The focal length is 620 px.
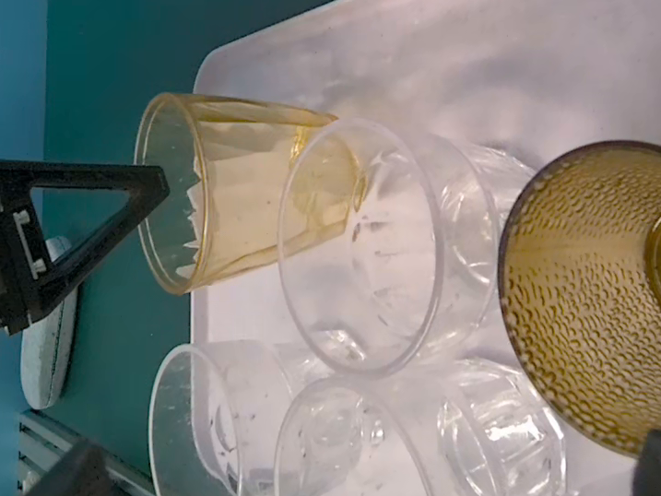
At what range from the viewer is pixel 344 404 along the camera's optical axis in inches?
9.52

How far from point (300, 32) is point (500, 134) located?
0.517 feet

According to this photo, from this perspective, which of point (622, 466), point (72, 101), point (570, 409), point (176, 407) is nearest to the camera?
point (570, 409)

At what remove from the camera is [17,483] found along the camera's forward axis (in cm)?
80.3

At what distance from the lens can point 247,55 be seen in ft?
1.367

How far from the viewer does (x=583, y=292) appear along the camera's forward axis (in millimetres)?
209

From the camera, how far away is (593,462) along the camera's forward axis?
10.04 inches

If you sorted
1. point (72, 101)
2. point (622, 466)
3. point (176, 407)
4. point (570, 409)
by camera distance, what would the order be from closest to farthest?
point (570, 409) < point (622, 466) < point (176, 407) < point (72, 101)

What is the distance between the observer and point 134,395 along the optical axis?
0.571m

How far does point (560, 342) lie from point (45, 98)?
2.395ft

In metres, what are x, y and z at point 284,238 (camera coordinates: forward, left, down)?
(0.252, 0.018, -0.006)

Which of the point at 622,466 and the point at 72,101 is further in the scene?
the point at 72,101

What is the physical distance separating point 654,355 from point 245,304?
27.6 cm

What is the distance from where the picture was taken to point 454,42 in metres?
0.287

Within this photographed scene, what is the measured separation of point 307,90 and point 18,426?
0.616m

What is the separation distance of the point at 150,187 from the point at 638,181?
206 millimetres

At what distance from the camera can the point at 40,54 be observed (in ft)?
2.526

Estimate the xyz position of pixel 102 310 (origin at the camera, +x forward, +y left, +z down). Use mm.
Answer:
(622, 214, 48)

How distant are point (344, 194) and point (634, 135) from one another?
0.116 m

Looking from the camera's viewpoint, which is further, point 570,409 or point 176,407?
point 176,407

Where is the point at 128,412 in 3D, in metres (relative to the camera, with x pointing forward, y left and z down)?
(0.579, 0.171, 0.125)

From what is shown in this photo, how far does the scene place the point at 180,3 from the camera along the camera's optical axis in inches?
19.48
